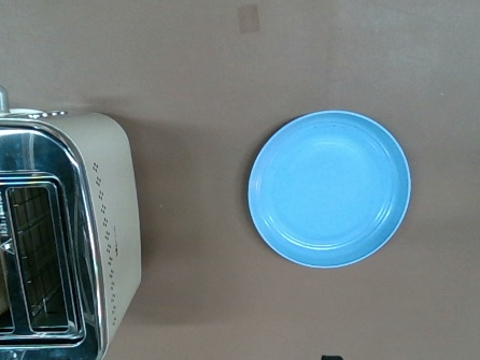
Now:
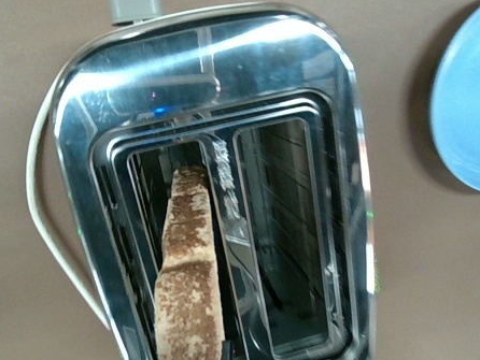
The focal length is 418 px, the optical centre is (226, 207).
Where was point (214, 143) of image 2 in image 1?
out of view
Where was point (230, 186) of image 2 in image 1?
[2, 217]
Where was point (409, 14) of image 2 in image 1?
[245, 119]
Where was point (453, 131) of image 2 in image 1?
[275, 211]
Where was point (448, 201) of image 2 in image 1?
[275, 265]
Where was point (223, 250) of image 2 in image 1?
[0, 254]
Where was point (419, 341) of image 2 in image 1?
out of view
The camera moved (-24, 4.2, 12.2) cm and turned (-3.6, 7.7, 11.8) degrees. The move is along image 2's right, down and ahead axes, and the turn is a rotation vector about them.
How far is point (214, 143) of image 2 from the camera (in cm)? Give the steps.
Match in image 1: out of view, so can't triangulate
Depth by eye ≈ 20.3 cm
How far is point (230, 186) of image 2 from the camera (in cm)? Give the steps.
Match in image 1: (2, 217)
Lens distortion: small
Corrected for the turn = (2, 217) rotated by (3.6, -7.7, -11.8) degrees = (-70, 246)
Parallax in x = -70 - 230 = -300 px
Pixels from centre = -70 - 226 = -296 px
Depth = (focal length * move right - pixels from centre * move ahead) / parallax = (418 * (-24) - (-296) * 12.2) / (-300) = (-10032 - (-3611.2)) / (-300) = -6420.8 / (-300) = 21.4 cm
